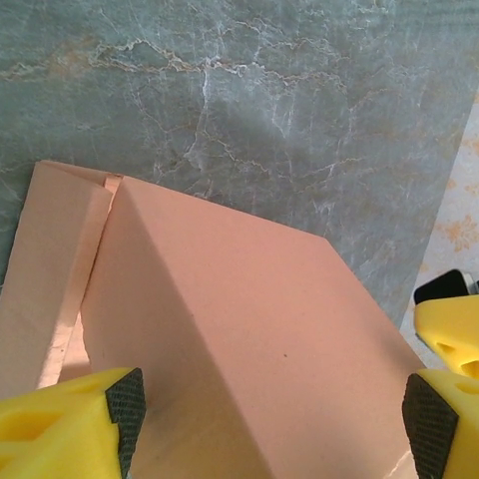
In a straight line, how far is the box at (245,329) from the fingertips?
It's 0.018m.
